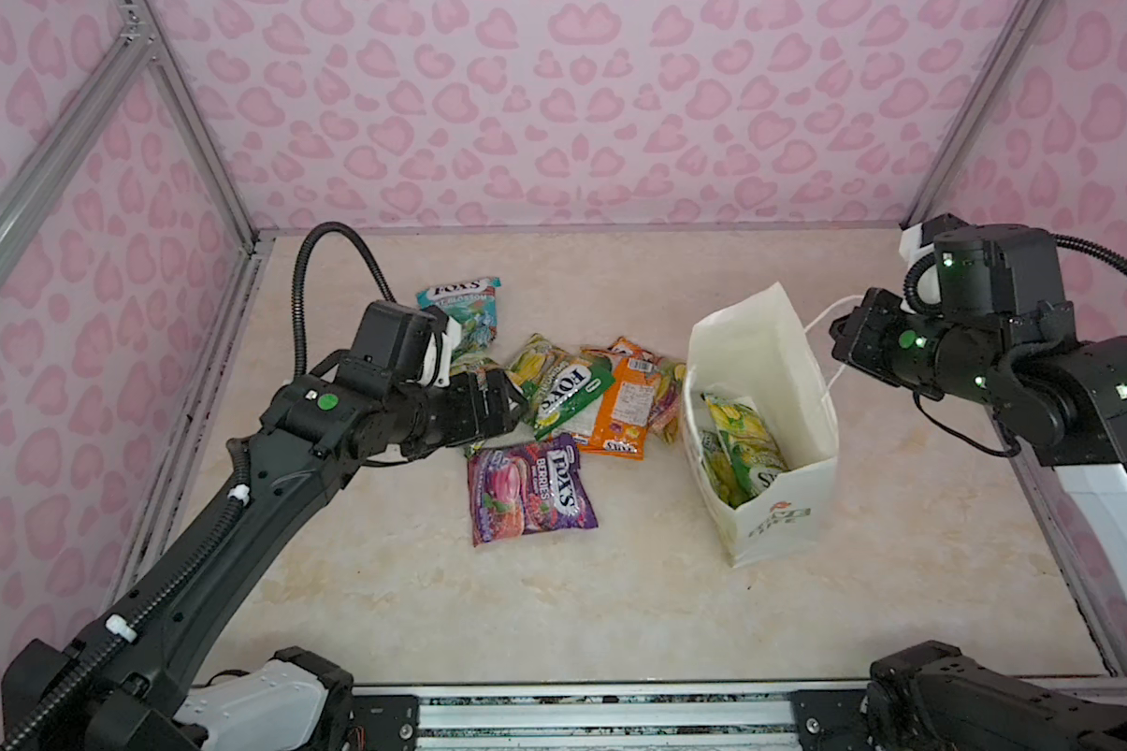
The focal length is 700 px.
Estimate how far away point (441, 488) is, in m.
0.928
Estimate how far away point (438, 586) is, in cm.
84.8
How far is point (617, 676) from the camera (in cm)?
78.9
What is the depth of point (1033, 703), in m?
0.532
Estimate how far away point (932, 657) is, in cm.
65.7
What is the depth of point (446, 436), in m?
0.680
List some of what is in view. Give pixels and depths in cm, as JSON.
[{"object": "purple Fox's candy bag", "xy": [515, 488], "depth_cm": 88.8}]
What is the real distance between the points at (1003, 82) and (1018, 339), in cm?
74.9
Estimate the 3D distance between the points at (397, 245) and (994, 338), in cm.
93.7
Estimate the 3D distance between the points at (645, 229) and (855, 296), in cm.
36.3
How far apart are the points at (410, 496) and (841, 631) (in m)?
0.551
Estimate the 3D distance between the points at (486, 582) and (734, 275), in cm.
63.6
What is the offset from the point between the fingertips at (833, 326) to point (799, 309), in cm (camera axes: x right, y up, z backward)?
-1.1, 1.5, -6.2
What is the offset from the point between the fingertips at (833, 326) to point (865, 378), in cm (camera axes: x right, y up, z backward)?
-0.4, -4.0, 7.5
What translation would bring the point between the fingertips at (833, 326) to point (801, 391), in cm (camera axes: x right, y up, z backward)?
-0.8, -7.2, -6.5
